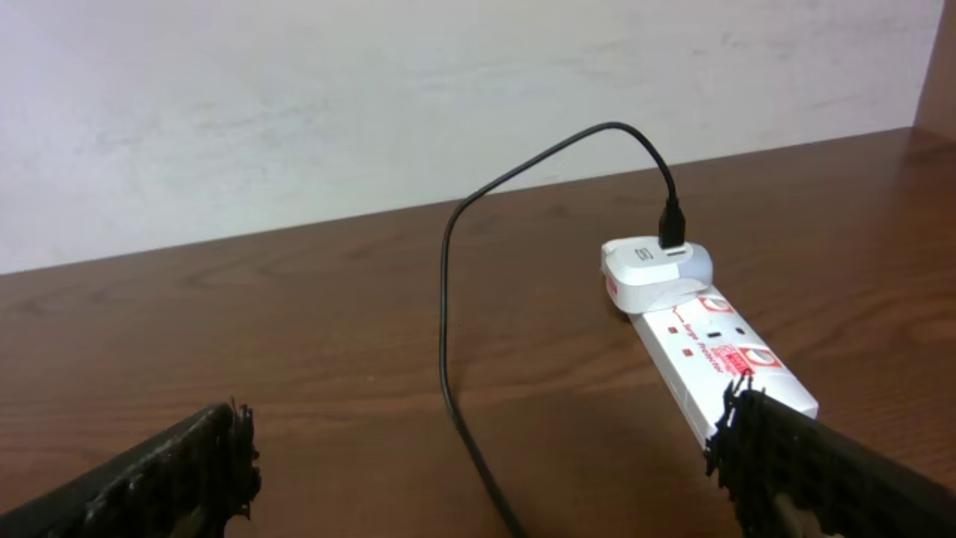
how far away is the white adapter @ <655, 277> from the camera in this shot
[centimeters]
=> ~34.1 centimeters.
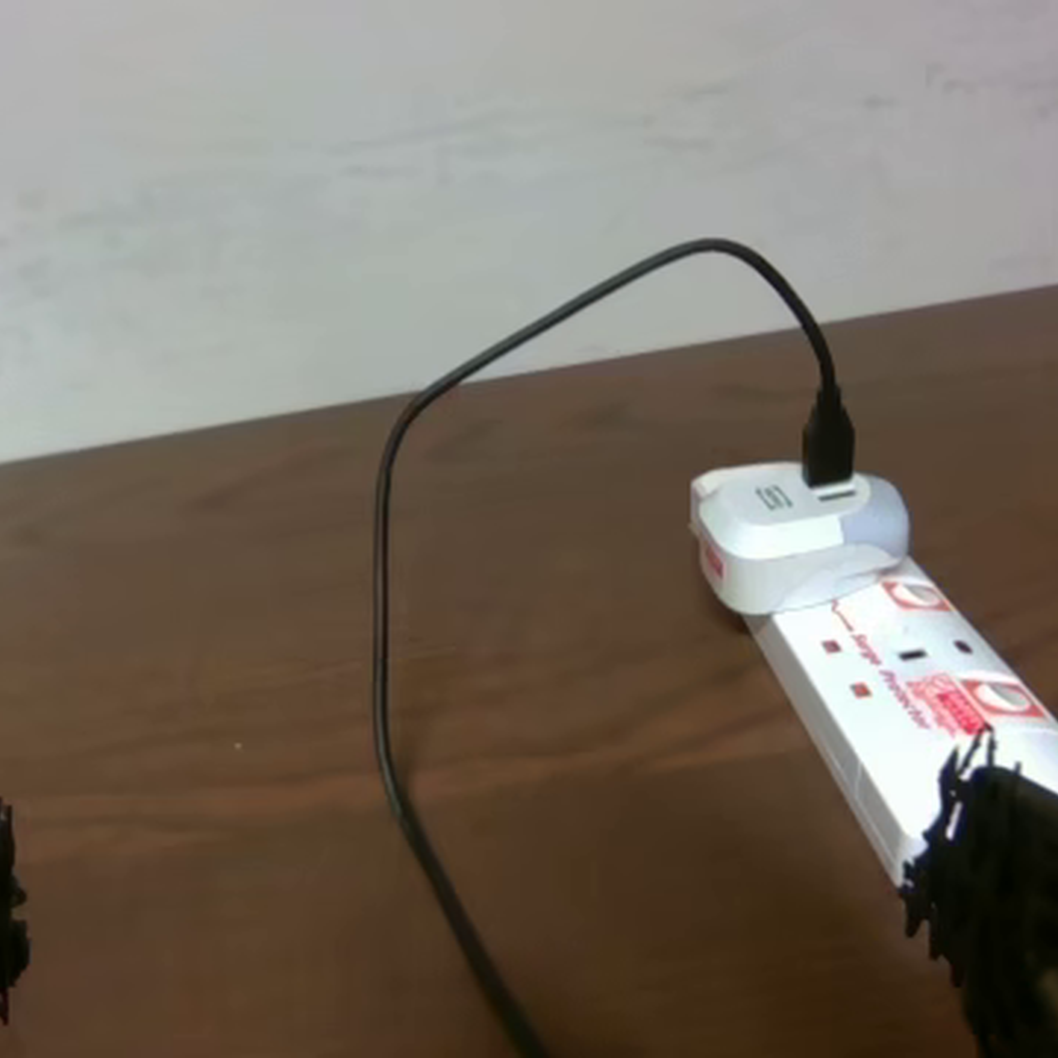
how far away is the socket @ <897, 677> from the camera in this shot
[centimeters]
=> ~30.4 centimeters.
